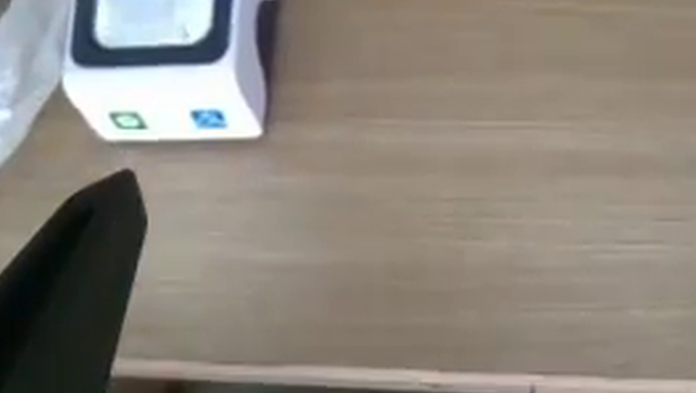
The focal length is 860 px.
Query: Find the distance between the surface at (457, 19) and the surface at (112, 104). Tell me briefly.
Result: 19.1 centimeters
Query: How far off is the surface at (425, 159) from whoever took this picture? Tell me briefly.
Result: Around 45.2 centimeters.
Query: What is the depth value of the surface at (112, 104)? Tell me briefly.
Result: The camera is 46.1 centimeters from the surface at (112, 104).
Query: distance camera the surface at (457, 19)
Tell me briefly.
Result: Estimated at 48.2 centimeters.
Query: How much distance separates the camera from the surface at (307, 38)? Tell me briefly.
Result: It's 49.3 centimeters away.
